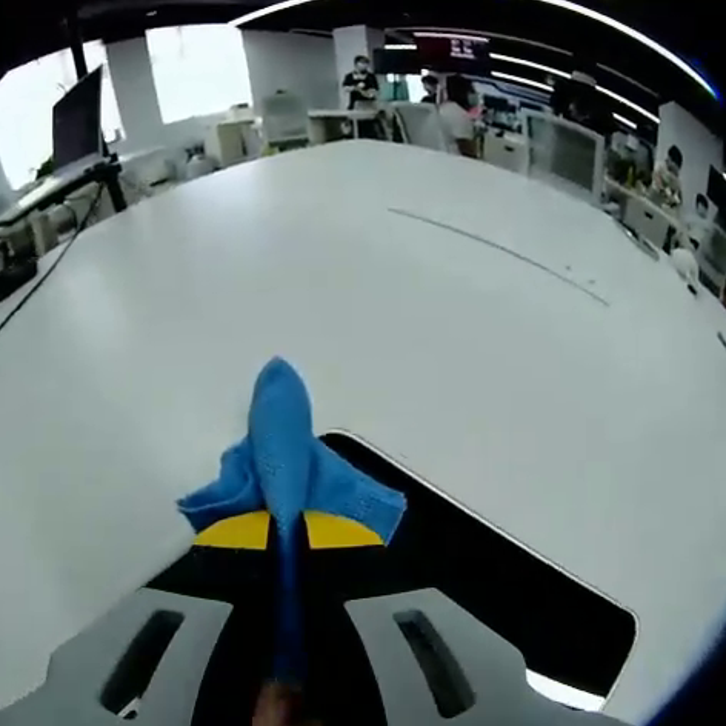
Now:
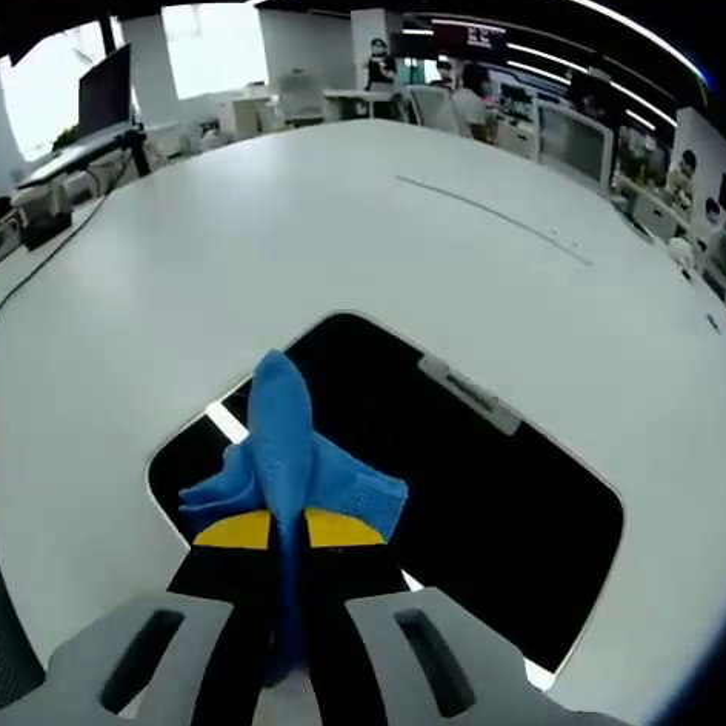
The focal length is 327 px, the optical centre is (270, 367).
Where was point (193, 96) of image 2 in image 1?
[178, 119]
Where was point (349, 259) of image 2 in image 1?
[342, 332]
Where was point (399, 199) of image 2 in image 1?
[397, 238]
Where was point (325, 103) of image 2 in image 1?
[309, 124]
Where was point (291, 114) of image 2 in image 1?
[275, 137]
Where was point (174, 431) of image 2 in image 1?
[134, 579]
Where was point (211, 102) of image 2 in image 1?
[196, 125]
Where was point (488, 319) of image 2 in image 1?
[512, 408]
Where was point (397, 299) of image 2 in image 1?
[403, 391]
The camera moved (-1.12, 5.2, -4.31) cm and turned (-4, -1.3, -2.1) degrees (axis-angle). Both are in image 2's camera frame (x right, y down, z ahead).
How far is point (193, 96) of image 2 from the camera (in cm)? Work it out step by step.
Same point in image 1: (178, 119)
Lens distortion: too large to triangulate
Depth by eye ≈ 337.5 cm
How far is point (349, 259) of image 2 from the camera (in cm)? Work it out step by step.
Same point in image 1: (342, 332)
Lens distortion: too large to triangulate
Depth by eye ≈ 25.0 cm
